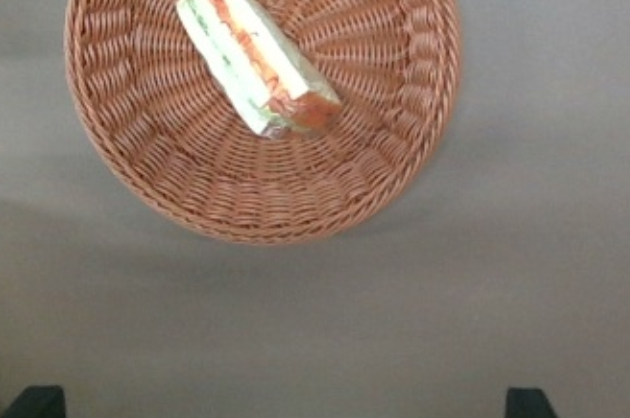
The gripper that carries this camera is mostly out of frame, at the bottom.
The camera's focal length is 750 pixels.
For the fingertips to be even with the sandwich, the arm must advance 360 mm.
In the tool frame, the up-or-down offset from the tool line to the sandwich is 69 mm up.
